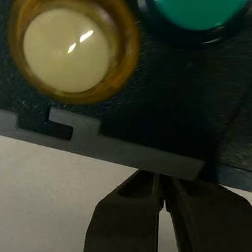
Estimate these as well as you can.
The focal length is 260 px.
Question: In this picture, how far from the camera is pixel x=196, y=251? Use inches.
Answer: 2.7 inches

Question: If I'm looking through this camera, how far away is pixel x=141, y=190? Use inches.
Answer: 3.7 inches

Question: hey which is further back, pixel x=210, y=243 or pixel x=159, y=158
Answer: pixel x=159, y=158

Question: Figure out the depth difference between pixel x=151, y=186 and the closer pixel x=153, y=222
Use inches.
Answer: 0.9 inches

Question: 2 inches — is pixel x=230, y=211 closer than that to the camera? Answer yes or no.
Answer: no

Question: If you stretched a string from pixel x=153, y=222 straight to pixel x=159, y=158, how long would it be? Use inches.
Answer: 1.1 inches

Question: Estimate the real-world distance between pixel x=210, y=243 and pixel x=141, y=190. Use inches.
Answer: 1.3 inches

